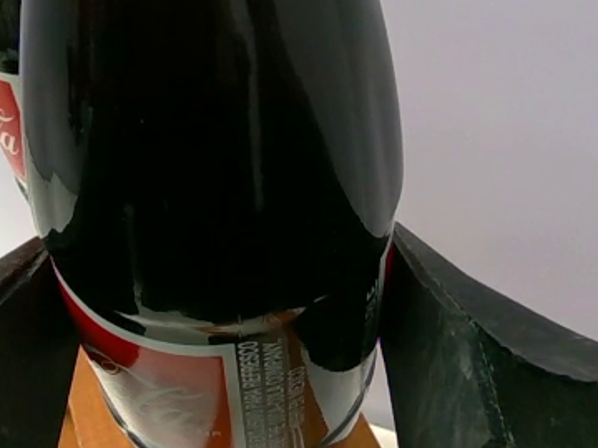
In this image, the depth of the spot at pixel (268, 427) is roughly 13.0 cm.
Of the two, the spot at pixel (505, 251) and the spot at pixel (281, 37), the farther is the spot at pixel (505, 251).
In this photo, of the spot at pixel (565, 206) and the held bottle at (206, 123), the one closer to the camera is the held bottle at (206, 123).
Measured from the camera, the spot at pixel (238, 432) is 12.9 cm away.
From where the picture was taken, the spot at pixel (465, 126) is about 31.2 cm away.
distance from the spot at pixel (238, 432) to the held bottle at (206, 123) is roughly 6.9 cm
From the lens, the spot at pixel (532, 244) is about 36.1 cm away.
